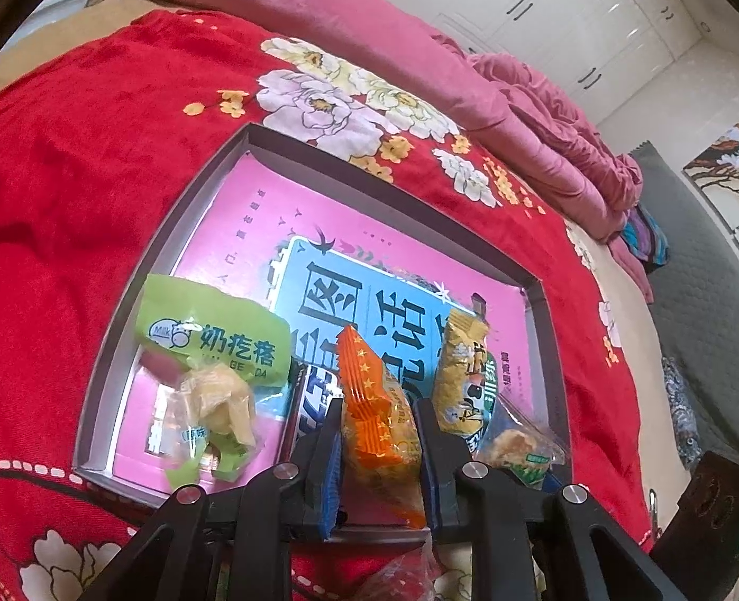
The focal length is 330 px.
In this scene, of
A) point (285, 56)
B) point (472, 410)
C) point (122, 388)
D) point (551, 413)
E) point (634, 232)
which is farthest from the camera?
point (634, 232)

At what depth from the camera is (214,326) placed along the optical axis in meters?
0.131

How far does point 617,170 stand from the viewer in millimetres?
708

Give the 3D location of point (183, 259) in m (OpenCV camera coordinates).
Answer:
(-0.101, -0.024, 0.156)

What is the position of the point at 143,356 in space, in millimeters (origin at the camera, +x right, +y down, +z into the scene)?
(-105, 24, 123)

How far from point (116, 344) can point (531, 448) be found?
21.7cm

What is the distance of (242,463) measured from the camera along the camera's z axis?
11.1 centimetres

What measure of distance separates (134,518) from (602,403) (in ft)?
1.450

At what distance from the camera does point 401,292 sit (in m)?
0.230

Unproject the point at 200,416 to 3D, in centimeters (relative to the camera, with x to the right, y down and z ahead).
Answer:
(-6.4, 4.2, 10.5)

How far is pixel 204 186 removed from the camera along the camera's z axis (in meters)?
0.167

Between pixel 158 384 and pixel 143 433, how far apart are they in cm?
2.4

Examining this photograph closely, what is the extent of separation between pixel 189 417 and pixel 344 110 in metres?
0.311

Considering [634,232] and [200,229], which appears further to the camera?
[634,232]

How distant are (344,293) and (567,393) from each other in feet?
0.826

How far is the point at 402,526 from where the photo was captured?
0.138 metres

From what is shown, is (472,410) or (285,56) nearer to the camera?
(472,410)

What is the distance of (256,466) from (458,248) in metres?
0.236

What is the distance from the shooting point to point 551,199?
2.252 feet

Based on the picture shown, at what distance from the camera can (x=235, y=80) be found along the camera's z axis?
251 millimetres

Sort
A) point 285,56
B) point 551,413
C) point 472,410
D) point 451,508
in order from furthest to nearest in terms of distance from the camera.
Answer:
point 285,56 > point 551,413 > point 472,410 > point 451,508

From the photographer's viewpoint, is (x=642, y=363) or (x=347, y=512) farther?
(x=642, y=363)

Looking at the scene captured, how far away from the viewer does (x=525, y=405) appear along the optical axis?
24.3 centimetres
